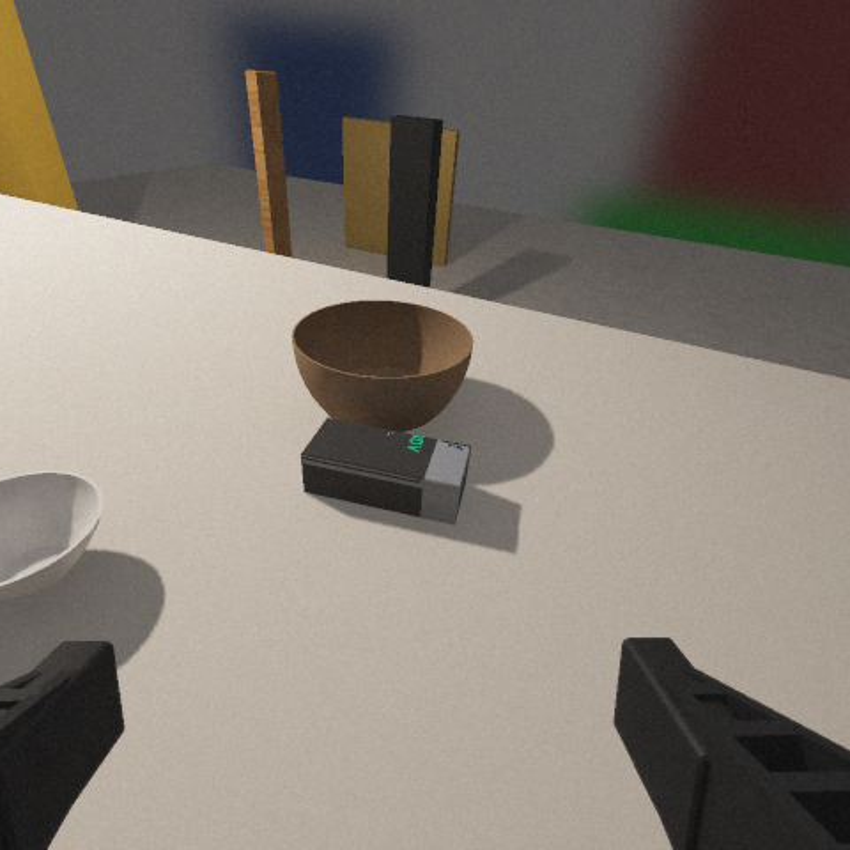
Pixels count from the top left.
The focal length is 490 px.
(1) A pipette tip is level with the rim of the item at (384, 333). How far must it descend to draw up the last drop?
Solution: 2.3 inches
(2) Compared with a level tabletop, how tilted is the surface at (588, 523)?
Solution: 0 deg
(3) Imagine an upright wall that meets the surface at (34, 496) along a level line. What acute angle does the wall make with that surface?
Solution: 32 deg
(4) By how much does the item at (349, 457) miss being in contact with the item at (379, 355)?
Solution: 0.7 inches
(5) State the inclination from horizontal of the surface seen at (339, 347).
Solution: 68 deg
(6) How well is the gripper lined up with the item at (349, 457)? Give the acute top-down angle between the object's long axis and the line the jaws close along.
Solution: 14 deg
